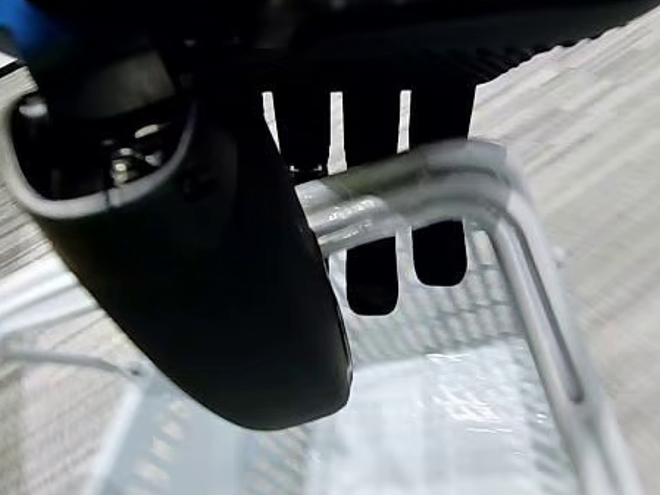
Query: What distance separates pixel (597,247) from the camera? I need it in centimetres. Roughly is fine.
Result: 73 cm
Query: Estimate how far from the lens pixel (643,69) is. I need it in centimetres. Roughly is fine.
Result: 97 cm
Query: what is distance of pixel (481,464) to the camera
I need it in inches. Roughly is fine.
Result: 12 in
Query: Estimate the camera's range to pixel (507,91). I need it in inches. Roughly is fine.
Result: 43 in
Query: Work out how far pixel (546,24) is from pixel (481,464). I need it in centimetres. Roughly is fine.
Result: 31 cm
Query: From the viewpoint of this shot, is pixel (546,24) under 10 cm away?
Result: yes
